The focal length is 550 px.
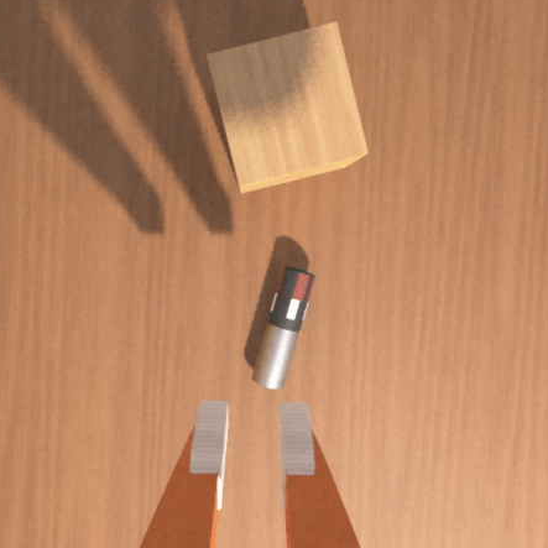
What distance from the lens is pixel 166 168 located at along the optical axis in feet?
0.763

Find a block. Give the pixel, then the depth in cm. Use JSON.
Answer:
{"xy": [288, 107], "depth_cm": 18.7}

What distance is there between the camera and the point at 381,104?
0.769ft

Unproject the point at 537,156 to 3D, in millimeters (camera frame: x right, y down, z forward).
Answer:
(114, -51, 239)

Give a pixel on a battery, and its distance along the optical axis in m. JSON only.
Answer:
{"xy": [283, 328], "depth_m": 0.227}

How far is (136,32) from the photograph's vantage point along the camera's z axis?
0.745ft

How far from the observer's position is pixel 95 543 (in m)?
0.246

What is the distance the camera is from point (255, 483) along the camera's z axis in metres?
0.247

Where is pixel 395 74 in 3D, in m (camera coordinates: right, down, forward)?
(0.052, -0.086, 0.234)

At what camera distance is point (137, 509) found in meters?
0.245

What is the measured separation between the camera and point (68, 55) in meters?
0.227

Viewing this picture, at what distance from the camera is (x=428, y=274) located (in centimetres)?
24.2
